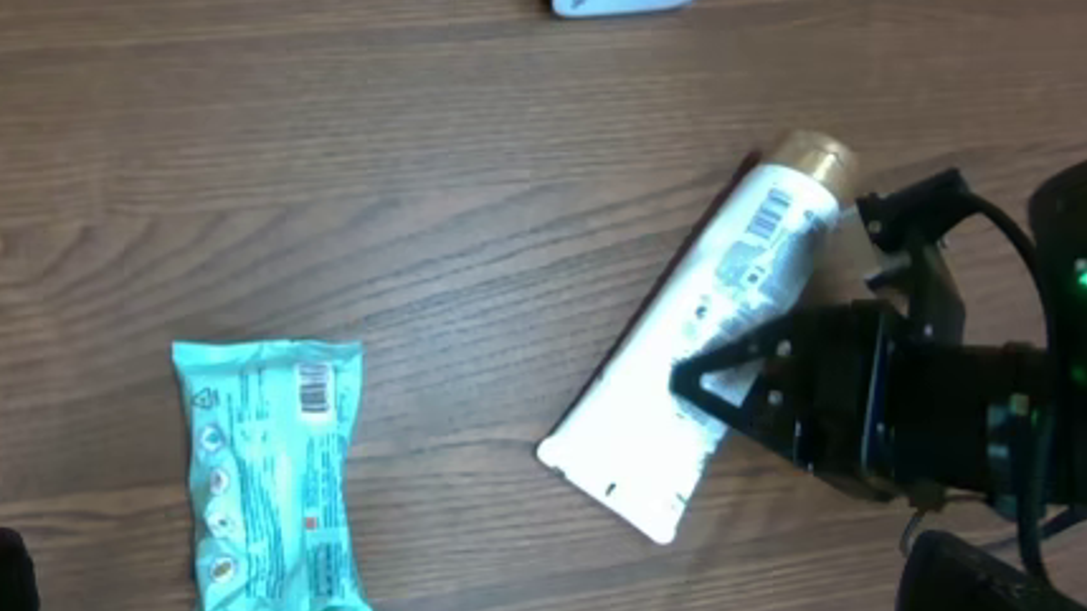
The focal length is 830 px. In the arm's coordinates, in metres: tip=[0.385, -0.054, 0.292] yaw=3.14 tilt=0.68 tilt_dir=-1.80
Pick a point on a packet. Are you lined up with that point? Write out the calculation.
Packet: at (272, 389)
Where the gripper would land if lowered straight down: (335, 490)
Gap right in the image ≈ -0.030 m
Gap up in the image ≈ 0.044 m
Image right, in the arm's axes = (cos(yaw), sin(yaw)) = (cos(3.14), sin(3.14)) = (-1.000, 0.002)
Image up, in the arm's axes = (-sin(yaw), cos(yaw)) = (-0.002, -1.000)
Move = gap right × image right + gap up × image up = -0.030 × (-1.000, 0.002) + 0.044 × (-0.002, -1.000) = (0.030, -0.044) m
New position = tip + move = (0.385, -0.054) + (0.030, -0.044) = (0.415, -0.098) m
Length of the move = √(0.030² + (-0.044)²) = 0.053 m
Lined up (within 0.02 m)? 0.053 ≥ 0.02, so no
